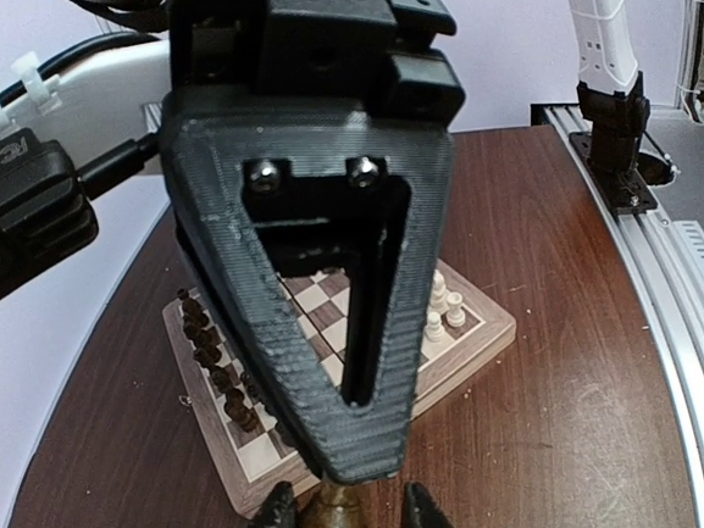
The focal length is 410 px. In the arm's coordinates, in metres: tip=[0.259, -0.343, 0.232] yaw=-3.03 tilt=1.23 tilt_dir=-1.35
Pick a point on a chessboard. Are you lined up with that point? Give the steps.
Chessboard: pixel (255, 459)
Where the gripper would land if it went straight down: (351, 499)
Error right in the picture ≈ -0.137 m
Error up in the picture ≈ 0.092 m
Picture right, in the arm's axes = (cos(yaw), sin(yaw)) = (cos(-3.03), sin(-3.03)) = (-0.994, -0.111)
Picture up, in the arm's axes = (-sin(yaw), cos(yaw)) = (0.111, -0.994)
Move = error right × picture right + error up × picture up = -0.137 × (-0.994, -0.111) + 0.092 × (0.111, -0.994) = (0.146, -0.076) m
Goal = tip + move = (0.259, -0.343) + (0.146, -0.076) = (0.405, -0.419) m
Distance to move = √(0.146² + (-0.076)²) = 0.165 m
Lined up (within 0.02 m)? 0.165 ≥ 0.02, so no
